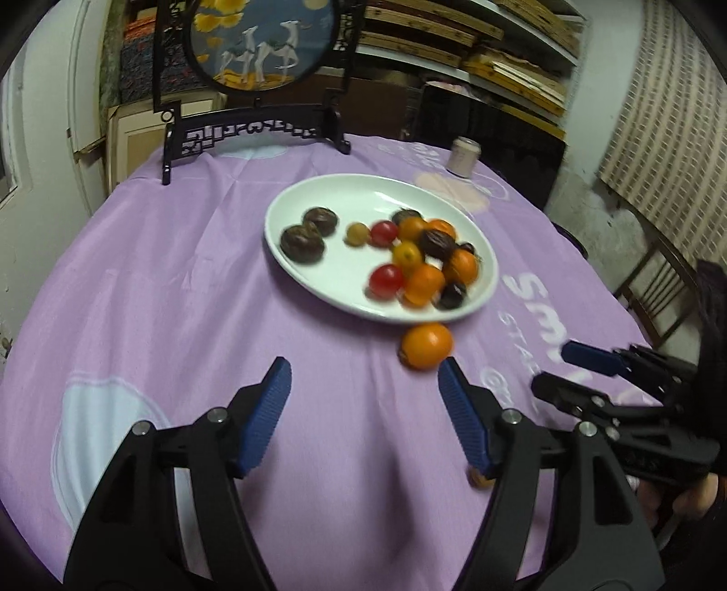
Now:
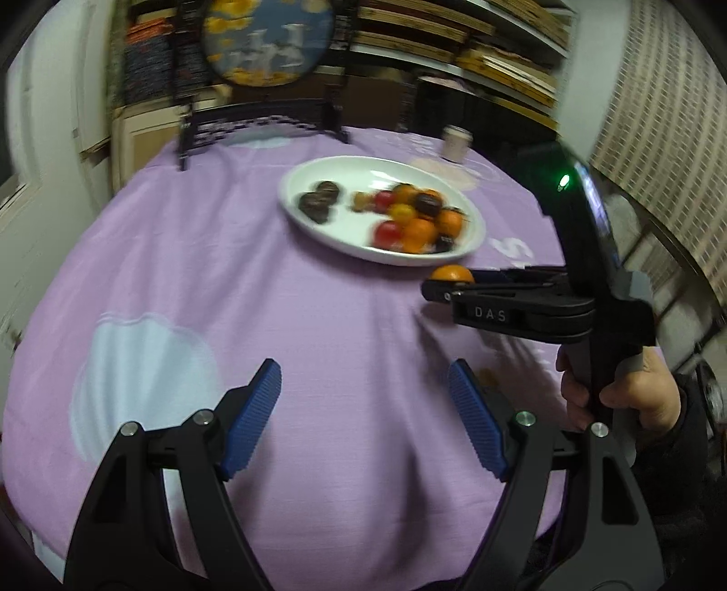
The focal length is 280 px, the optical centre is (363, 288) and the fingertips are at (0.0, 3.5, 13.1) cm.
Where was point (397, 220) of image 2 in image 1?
[399, 264]
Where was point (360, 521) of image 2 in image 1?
out of view
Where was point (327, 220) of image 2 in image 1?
[317, 260]
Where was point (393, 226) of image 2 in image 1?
[394, 273]
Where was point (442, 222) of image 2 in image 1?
[453, 265]
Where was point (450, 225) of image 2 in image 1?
[462, 270]
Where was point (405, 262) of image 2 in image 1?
[406, 322]
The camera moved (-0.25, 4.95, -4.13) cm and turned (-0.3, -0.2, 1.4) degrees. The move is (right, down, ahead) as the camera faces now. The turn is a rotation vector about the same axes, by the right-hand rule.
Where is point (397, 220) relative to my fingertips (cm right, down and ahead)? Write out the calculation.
Same point in image 1: (399, 264)
Lens distortion: small
Corrected for the turn = (399, 264) rotated by (0.3, 0.2, -1.4) degrees = (399, 262)
Parallax in y = 262 - 220 = 42 px
Pixels from centre = 262 - 288 = -26 px
Depth = (focal length · move down - pixels from centre · move ahead) / parallax = (280 · 4.95 - (-26) · (-4.13)) / 42 = (1386 - 107.38) / 42 = 1278.62 / 42 = 30.4 cm
Right of the camera ≈ 3.8 cm
Down from the camera ≈ -7.7 cm
Offset = (right, down, depth) - fingertips = (3.8, -7.7, 30.4) - (0.0, 3.5, 13.1) = (3.8, -11.2, 17.3) cm
Between the fingers? no
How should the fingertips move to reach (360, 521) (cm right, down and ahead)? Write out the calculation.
Same point in image 1: out of view, so can't triangulate
Depth by eye ≈ 11.7 cm
Right of the camera ≈ -0.2 cm
Down from the camera ≈ 13.1 cm
Offset = (right, down, depth) - fingertips = (-0.2, 13.1, 11.7) - (0.0, 3.5, 13.1) = (-0.2, 9.6, -1.4) cm
Between the fingers? no
